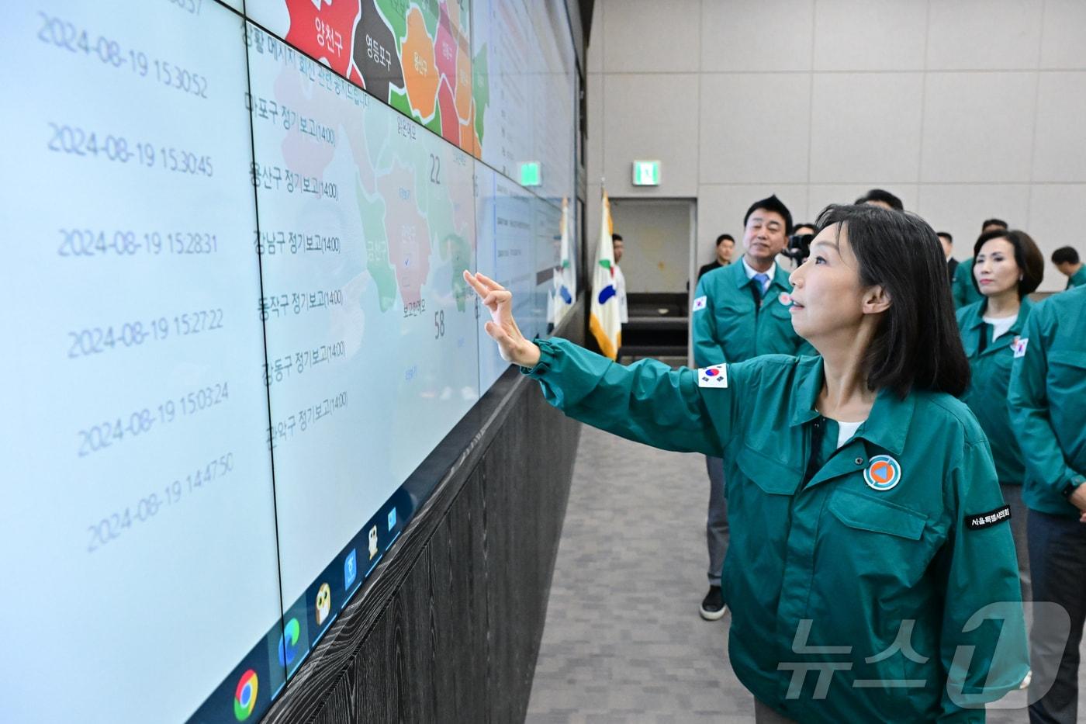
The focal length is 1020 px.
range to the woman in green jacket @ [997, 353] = 3.95 m.
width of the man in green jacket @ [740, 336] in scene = 0.48 m.
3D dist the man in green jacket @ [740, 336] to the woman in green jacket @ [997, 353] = 0.98 m.
